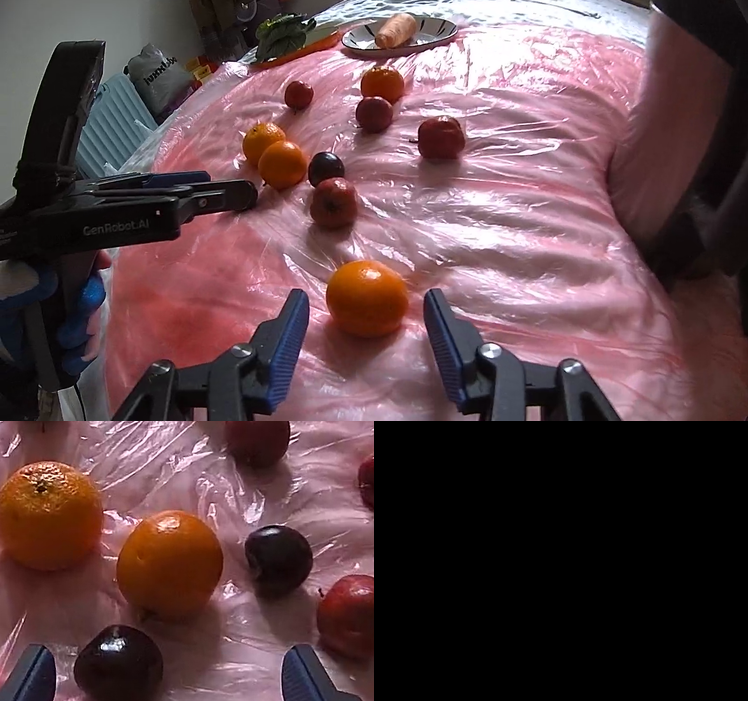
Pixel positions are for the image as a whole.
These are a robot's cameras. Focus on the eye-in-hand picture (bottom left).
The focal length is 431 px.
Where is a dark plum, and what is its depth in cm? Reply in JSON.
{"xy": [118, 663], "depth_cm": 13.2}
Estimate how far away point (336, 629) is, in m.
0.150
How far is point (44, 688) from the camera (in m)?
0.106
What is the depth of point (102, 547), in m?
0.173
